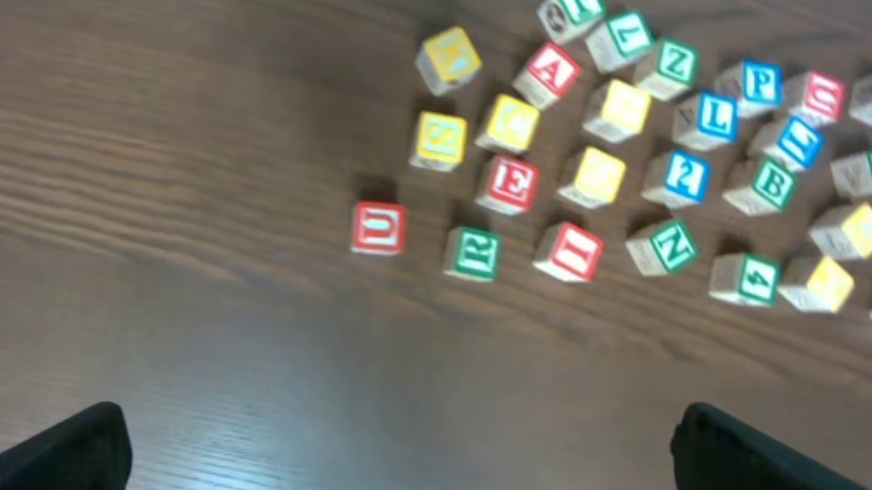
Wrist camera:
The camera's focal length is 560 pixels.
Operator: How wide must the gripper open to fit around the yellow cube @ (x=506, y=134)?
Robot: 3.3 cm.
